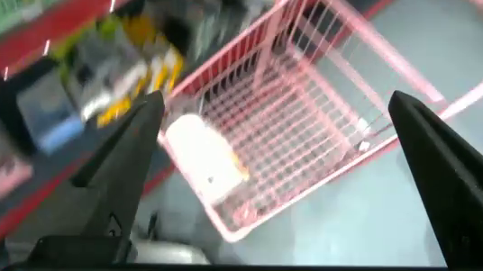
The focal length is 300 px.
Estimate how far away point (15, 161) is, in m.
0.79
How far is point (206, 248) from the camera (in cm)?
112.8
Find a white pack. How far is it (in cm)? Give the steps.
Location: (204, 152)
Edges: (173, 122), (233, 189)
Apparent size = √((233 − 173)² + (189 − 122)²) = 90 px
Actual size ≈ 16.9 cm
Distance = focal length × actual size / apparent size = 300 × 16.9 / 90 = 56.3 cm
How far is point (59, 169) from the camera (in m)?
0.81
